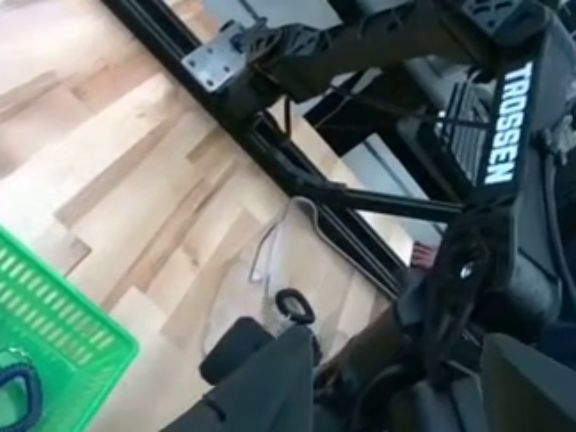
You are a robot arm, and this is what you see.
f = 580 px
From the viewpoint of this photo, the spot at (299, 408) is 0.08 metres away.
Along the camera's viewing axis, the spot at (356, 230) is 0.81 metres out.
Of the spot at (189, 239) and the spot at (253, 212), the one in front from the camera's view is the spot at (189, 239).
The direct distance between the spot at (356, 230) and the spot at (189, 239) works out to 0.29 metres.
